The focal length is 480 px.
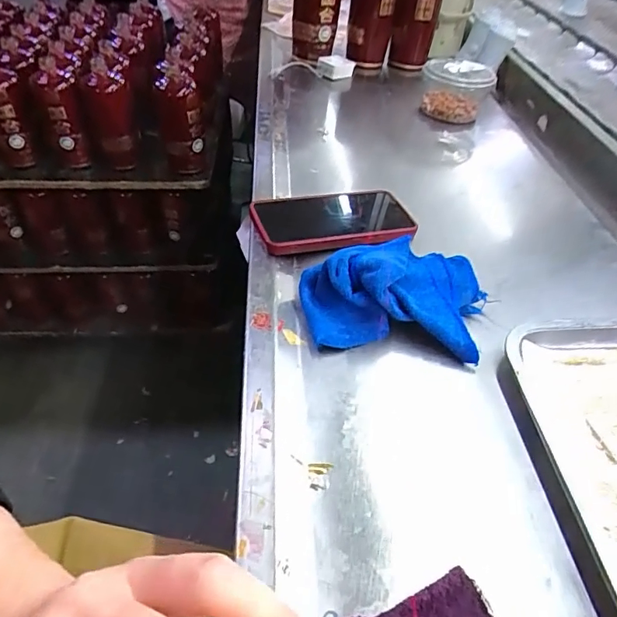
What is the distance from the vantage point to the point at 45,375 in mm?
1191

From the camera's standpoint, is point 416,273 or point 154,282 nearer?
point 416,273

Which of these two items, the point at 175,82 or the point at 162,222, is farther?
the point at 162,222

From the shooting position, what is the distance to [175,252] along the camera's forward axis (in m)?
1.073

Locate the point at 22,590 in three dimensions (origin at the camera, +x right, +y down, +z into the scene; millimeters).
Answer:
(-127, 126, 215)

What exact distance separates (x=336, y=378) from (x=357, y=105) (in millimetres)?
681

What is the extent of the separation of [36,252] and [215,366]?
1.542ft

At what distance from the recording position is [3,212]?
39.64 inches

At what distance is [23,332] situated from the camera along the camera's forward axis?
3.931ft

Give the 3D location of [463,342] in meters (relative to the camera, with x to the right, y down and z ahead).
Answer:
(0.126, 0.027, 0.392)

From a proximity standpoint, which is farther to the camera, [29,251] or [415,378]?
[29,251]

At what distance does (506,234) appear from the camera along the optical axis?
104.4 centimetres

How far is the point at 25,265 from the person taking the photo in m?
1.069

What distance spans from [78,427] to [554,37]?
1458 mm

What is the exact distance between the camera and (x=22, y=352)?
1199mm

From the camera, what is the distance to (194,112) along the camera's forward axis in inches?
34.18

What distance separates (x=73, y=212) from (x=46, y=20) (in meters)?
0.461

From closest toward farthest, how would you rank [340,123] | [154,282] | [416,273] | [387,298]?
[387,298] → [416,273] → [340,123] → [154,282]

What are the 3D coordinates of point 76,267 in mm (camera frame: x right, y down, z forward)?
(-513, -90, 1068)

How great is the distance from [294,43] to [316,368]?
799 mm

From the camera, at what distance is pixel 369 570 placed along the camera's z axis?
276mm

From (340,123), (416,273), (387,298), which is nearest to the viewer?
(387,298)

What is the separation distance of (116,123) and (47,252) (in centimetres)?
35.0
